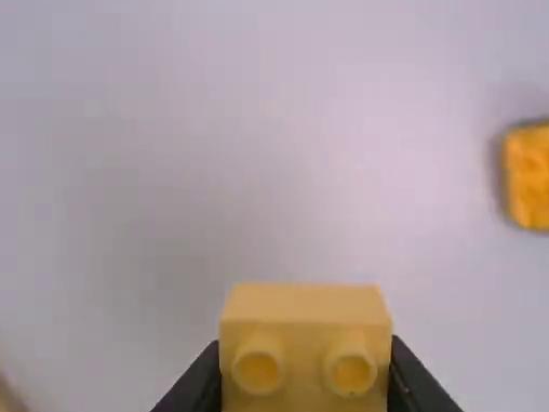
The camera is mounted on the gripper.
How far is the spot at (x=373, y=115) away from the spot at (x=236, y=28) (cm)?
9.1 cm
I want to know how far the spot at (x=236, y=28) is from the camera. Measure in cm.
23.8 cm
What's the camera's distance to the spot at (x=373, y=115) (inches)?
9.4 in
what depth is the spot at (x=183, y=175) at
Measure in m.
0.246 m
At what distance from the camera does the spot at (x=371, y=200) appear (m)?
0.243 m
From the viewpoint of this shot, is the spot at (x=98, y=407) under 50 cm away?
yes
